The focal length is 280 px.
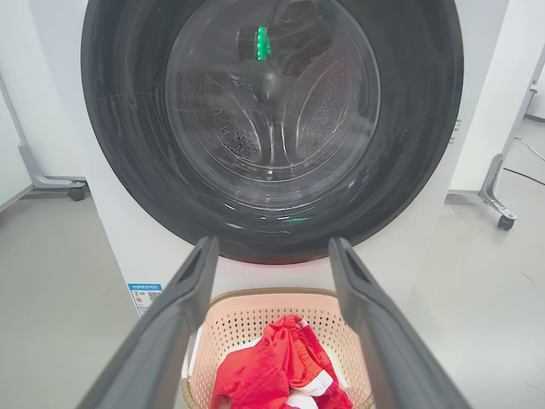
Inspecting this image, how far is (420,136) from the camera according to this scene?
35.2 centimetres

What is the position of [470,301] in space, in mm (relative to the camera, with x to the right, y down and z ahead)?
(488, 240, 677)

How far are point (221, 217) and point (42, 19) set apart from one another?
0.343 meters

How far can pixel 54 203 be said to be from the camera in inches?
43.72

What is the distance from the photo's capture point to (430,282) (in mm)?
733

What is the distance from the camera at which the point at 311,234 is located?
43.5cm

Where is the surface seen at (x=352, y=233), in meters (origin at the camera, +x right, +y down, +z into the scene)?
(0.121, 0.045, 0.423)

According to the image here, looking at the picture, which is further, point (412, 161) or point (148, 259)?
point (148, 259)

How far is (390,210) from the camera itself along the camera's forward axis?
15.92 inches

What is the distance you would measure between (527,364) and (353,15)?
0.707 meters

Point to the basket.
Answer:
(239, 318)

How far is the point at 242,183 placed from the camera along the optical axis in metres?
0.466

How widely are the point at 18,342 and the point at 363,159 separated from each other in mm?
771

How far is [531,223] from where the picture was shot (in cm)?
99.1

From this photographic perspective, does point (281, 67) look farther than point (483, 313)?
No

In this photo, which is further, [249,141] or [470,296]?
[470,296]

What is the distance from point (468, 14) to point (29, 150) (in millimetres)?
1307

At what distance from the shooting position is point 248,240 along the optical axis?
1.453 ft
